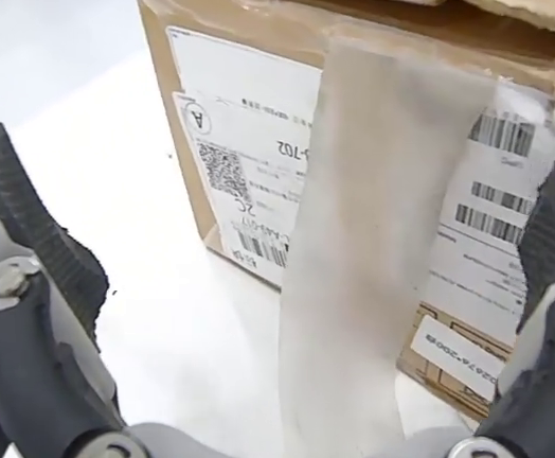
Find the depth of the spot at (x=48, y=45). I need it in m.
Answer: ~1.864 m
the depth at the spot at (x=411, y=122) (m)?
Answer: ~0.131 m
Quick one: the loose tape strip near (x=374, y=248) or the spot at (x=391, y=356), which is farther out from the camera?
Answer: the spot at (x=391, y=356)
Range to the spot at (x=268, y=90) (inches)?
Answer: ~6.7 in
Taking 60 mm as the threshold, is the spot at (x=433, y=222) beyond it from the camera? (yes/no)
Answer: yes
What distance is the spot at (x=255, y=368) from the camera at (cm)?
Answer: ~24.0 cm
